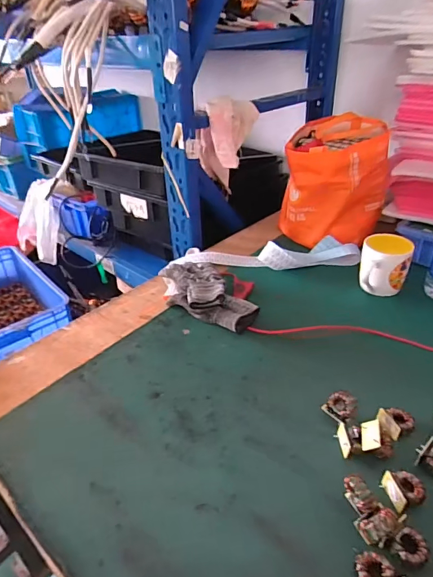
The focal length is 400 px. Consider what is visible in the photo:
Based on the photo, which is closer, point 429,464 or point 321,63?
point 429,464

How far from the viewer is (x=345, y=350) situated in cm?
62.6

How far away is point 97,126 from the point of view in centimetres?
173.0

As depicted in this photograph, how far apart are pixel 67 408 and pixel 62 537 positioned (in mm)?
175

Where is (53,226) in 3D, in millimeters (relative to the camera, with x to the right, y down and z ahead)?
(-546, -209, 1353)

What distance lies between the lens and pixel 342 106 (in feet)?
3.645

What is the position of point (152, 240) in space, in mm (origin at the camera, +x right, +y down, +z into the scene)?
(-186, -140, 1175)

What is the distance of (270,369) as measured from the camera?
1.991 feet

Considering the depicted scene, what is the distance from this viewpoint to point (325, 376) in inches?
23.54

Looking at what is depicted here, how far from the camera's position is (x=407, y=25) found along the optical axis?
78.8cm

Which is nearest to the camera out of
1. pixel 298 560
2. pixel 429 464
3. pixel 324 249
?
pixel 298 560

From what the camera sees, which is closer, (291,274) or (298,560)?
(298,560)

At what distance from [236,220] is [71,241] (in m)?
0.624

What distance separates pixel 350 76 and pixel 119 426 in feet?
3.385

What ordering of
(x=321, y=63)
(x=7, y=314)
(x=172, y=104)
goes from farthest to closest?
(x=7, y=314) → (x=321, y=63) → (x=172, y=104)

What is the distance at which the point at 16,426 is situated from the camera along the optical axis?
1.728 ft

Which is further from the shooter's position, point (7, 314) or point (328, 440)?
point (7, 314)

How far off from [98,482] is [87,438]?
6.6 cm

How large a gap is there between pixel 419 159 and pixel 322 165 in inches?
9.48

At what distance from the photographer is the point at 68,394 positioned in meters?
0.568

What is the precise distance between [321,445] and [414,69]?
2.403ft

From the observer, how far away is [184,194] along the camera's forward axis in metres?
0.873

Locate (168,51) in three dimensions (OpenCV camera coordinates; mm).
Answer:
(-85, -424, 723)
